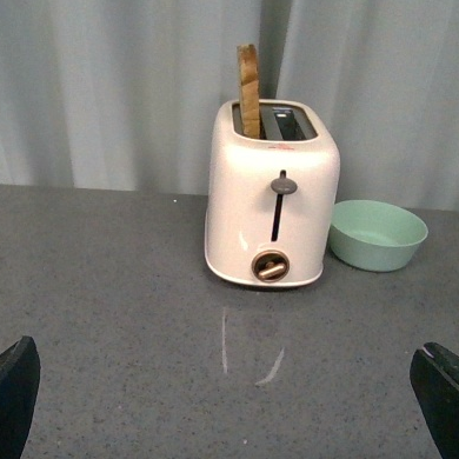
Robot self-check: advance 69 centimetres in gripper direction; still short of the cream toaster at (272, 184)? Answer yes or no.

No

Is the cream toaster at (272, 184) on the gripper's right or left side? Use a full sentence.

To line up with the cream toaster at (272, 184), the gripper must shift right.

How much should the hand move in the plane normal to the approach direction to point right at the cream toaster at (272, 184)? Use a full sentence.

In gripper coordinates, pointing the fingers straight at the cream toaster at (272, 184) calls for a shift of 7.8 centimetres right and 9.0 centimetres down.

